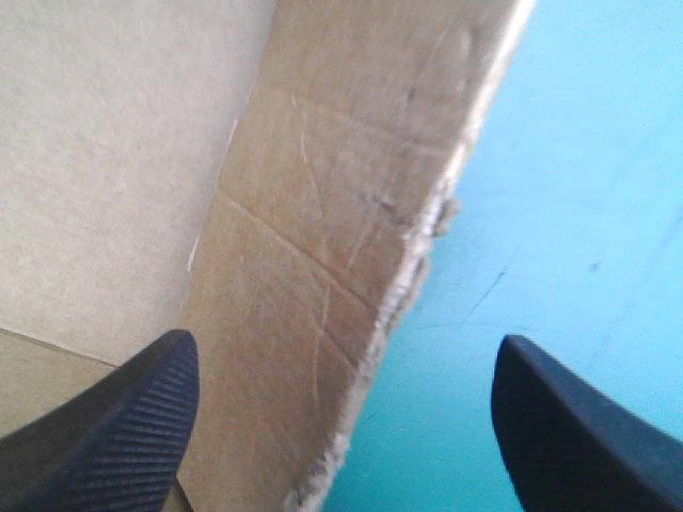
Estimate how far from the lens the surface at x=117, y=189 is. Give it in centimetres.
21.1 centimetres.
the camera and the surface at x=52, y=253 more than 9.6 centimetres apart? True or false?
True.
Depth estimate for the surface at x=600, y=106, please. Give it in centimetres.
21.0 centimetres.
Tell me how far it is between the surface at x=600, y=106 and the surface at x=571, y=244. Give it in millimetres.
57 millimetres.
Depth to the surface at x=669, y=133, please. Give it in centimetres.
21.3 centimetres.
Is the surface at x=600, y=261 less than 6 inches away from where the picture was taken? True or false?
False.
